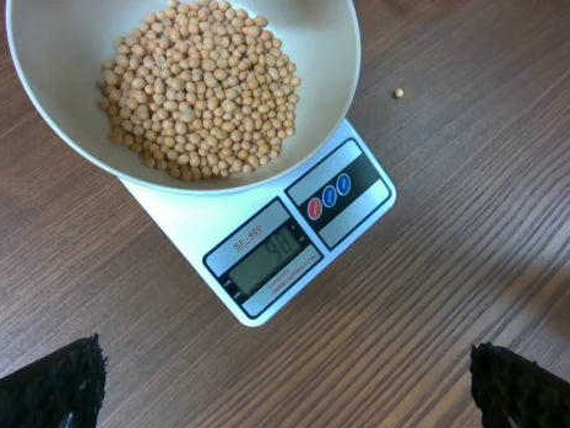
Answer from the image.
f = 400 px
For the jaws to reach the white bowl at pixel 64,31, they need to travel 122 millimetres to the left, 71 millimetres up and 158 millimetres forward.
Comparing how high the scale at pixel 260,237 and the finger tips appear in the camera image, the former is higher.
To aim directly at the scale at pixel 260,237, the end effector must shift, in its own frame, down.
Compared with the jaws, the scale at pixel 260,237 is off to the left.
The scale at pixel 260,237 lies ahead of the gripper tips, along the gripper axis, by 168 millimetres.
